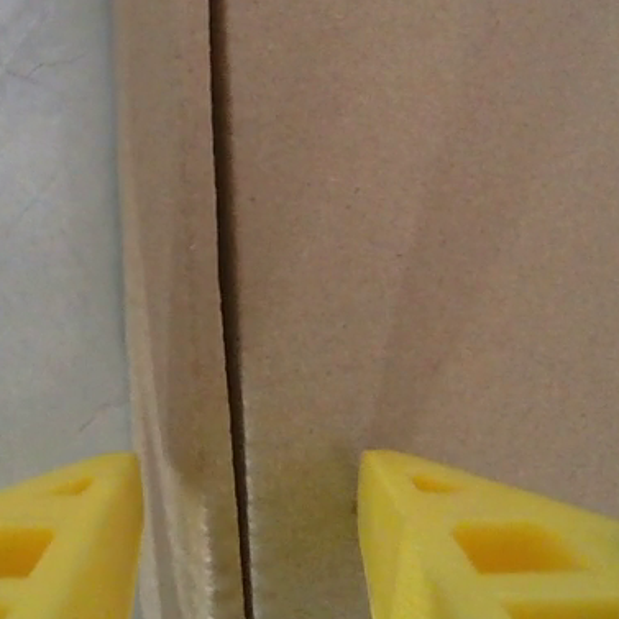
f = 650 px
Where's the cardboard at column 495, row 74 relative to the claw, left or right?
right

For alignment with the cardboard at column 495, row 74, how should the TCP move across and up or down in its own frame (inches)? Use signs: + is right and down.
[1.8, -1.9]

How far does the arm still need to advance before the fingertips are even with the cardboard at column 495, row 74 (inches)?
2.0

